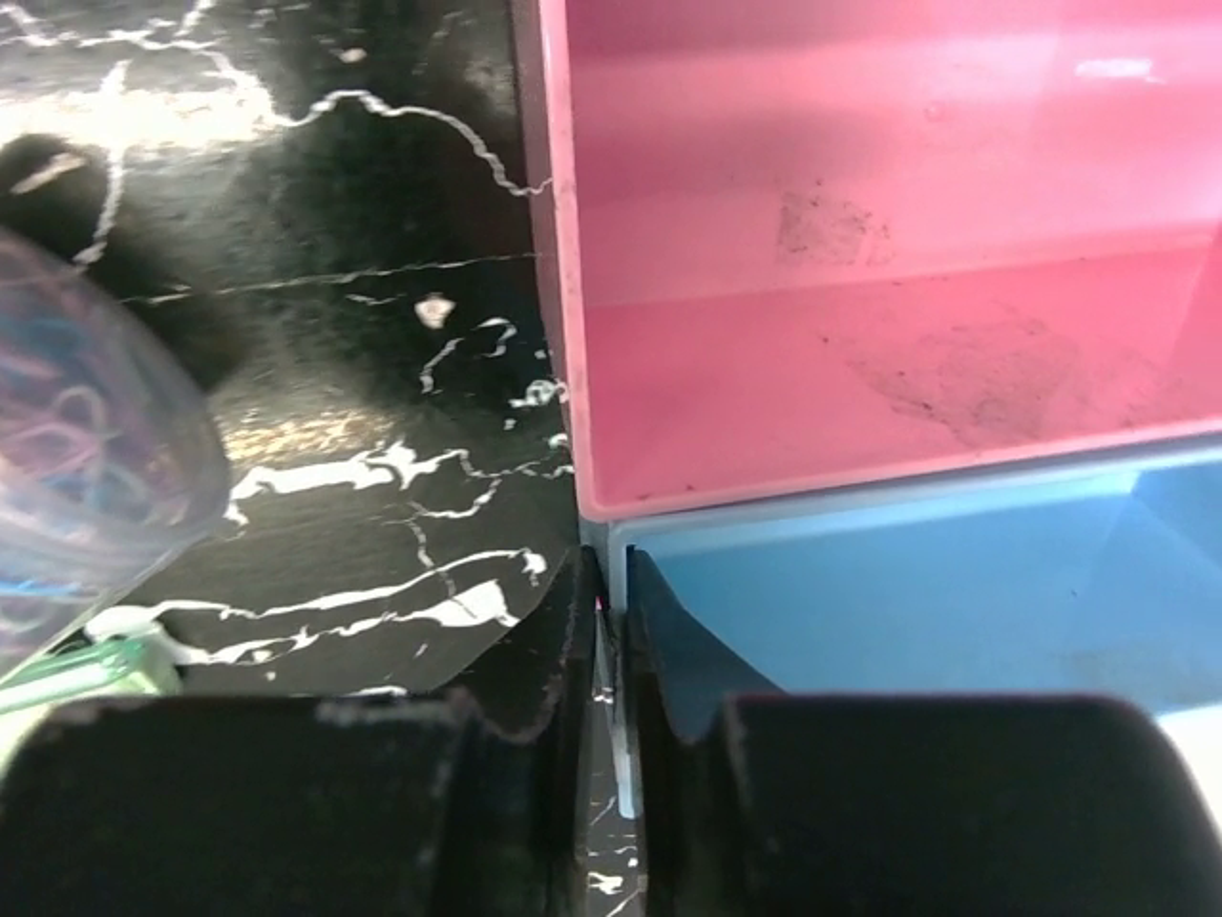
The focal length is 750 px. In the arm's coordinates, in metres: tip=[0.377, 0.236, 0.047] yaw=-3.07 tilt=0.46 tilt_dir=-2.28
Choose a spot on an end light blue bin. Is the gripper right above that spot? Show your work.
End light blue bin: pixel (919, 593)
Where the gripper would land: (558, 470)
Offset right in the image ≈ 0.073 m
Offset up in the image ≈ -0.023 m
Image right, in the arm's axes = (cos(yaw), sin(yaw)) = (cos(-3.07), sin(-3.07)) = (-0.997, -0.072)
Image up, in the arm's axes = (-sin(yaw), cos(yaw)) = (0.072, -0.997)
Move = offset right · image right + offset up · image up = 0.073 · (-0.997, -0.072) + (-0.023) · (0.072, -0.997) = (-0.074, 0.018) m
Target = tip + move = (0.377, 0.236) + (-0.074, 0.018) = (0.303, 0.254) m
Distance to move = √((-0.074)² + 0.018²) = 0.076 m
Lined up (within 0.02 m)? 0.076 ≥ 0.02, so no
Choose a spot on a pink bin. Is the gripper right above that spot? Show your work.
Pink bin: pixel (860, 251)
Where the gripper would land: (558, 470)
Offset right in the image ≈ 0.067 m
Offset up in the image ≈ 0.048 m
Image right, in the arm's axes = (cos(yaw), sin(yaw)) = (cos(-3.07), sin(-3.07)) = (-0.997, -0.072)
Image up, in the arm's axes = (-sin(yaw), cos(yaw)) = (0.072, -0.997)
Move = offset right · image right + offset up · image up = 0.067 · (-0.997, -0.072) + 0.048 · (0.072, -0.997) = (-0.063, -0.053) m
Target = tip + move = (0.377, 0.236) + (-0.063, -0.053) = (0.314, 0.183) m
Distance to move = √((-0.063)² + (-0.053)²) = 0.082 m
Lined up (within 0.02 m)? 0.082 ≥ 0.02, so no
